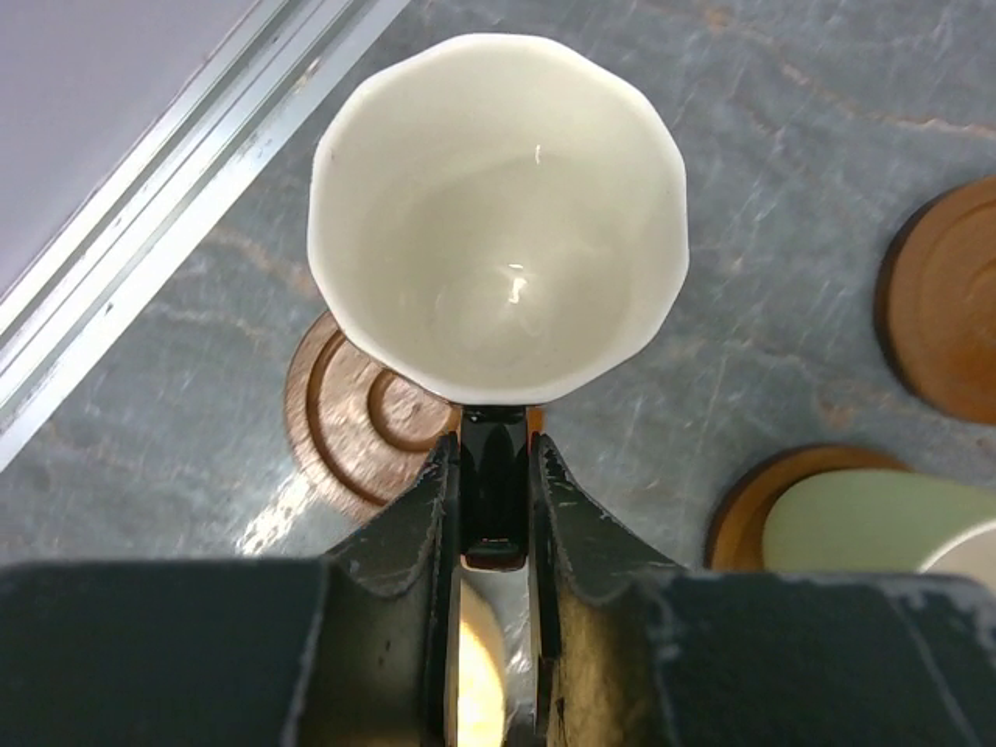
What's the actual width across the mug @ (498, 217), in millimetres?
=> Looks like 71 millimetres.
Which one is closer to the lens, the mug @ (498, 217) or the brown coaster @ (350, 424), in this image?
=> Should be the mug.
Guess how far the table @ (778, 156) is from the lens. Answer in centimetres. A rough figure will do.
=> That's 27 centimetres.
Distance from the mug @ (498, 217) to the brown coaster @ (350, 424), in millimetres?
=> Roughly 148 millimetres.
